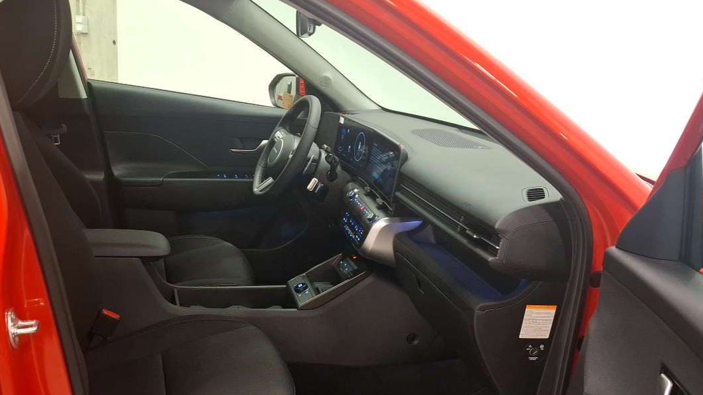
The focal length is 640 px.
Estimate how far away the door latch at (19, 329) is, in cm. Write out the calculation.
Edges: (12, 308), (12, 348)
Physical size ≈ 5.2 cm
Size in pixels = 348 - 308 = 40 px
Depth = focal length · physical size / size in pixels = 640 · 5.2 / 40 = 83.2 cm
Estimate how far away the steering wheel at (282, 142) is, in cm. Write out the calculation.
Edges: (313, 95), (267, 196)
Physical size ≈ 35.7 cm
Size in pixels = √((313 - 267)² + (196 - 95)²) = 111 px
Depth = focal length · physical size / size in pixels = 640 · 35.7 / 111 = 205.8 cm
